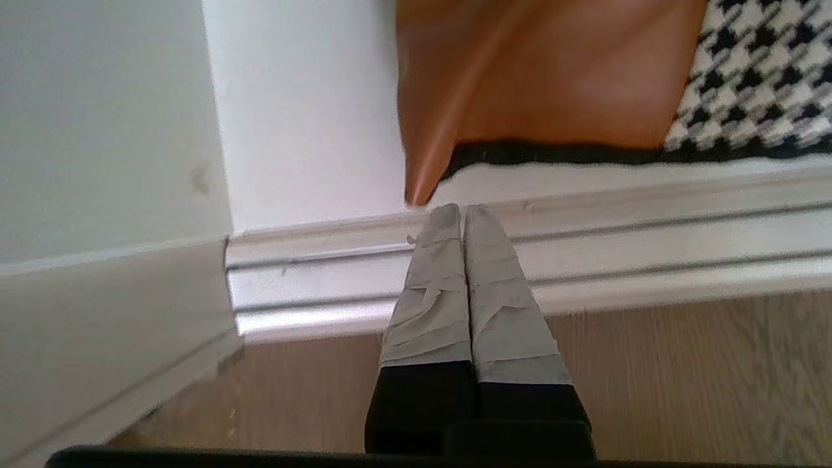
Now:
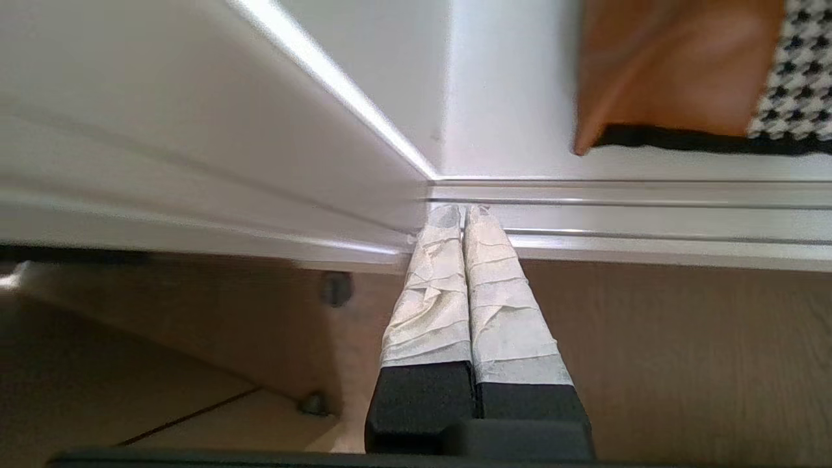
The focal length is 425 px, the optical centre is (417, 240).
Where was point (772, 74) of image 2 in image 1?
[701, 51]
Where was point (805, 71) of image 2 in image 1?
[748, 43]
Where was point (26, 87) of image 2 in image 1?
out of view
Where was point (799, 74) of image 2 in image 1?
[740, 48]
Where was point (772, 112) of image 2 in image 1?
[701, 111]
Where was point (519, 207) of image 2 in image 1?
[361, 262]
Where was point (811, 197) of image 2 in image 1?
[737, 200]
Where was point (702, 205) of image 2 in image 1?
[607, 228]
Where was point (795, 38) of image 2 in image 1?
out of view
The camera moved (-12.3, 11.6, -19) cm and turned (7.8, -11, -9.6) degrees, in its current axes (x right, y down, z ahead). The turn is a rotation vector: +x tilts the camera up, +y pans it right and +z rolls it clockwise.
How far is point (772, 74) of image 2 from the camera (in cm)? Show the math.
Match in image 1: (701, 51)
Lens distortion: small
Corrected for the turn = (701, 51) rotated by (-7.8, 11, 9.6) degrees = (848, 153)
Shift in y = 153 - 74 = 79 px
Pixels from centre = 153 - 240 = -87 px
Depth = (focal length * move down - pixels from centre * move ahead) / shift = (425 * 11.6 - (-87) * (-19)) / 79 = (4930 - 1653) / 79 = 3277 / 79 = 41.5 cm
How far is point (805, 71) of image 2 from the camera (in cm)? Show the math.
Match in image 1: (748, 43)
Lens distortion: small
Corrected for the turn = (748, 43) rotated by (-7.8, 11, 9.6) degrees = (912, 150)
Shift in x = 912 - 805 = 107 px
Pixels from centre = 912 - 417 = 495 px
Depth = (focal length * move right - pixels from centre * move ahead) / shift = (425 * (-12.3) - 495 * (-19)) / 107 = (-5227.5 - (-9405)) / 107 = 4177.5 / 107 = 39.0 cm
